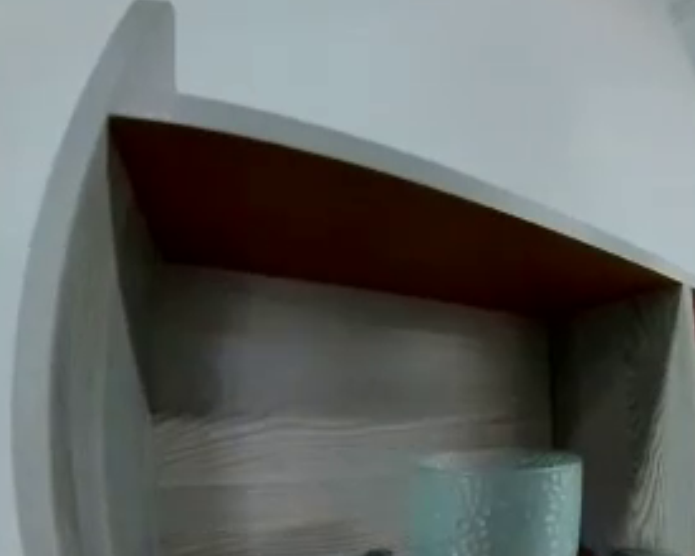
which of the surface at (564, 140) and the surface at (211, 107) does the camera see from farther away

The surface at (564, 140).

Need depth of the surface at (155, 372) from the camera. (in cm) No need to be exact.

About 21 cm.

Tell me the distance between the camera and the surface at (408, 122). (in cm) No need to be exact.

About 33 cm.

Estimate how far the surface at (211, 107) lies from the surface at (233, 284) in the physical scene. (in cm) No need to be exact.

About 13 cm.

From this vantage point, how far off is the surface at (233, 284) (cm)? No need to be exact.

About 24 cm.

